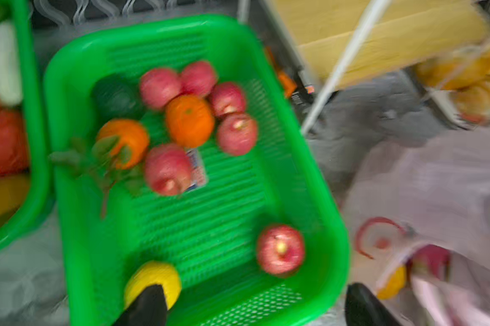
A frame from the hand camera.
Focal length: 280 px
<question>To move the lemon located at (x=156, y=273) toward the frame edge it is already nearest, should the wrist yaw left or right?</question>
<answer>Right</answer>
<question>The lemon would fall on which page of a book spread, right or left, if the image is printed mirrored?</question>
<answer>Right</answer>
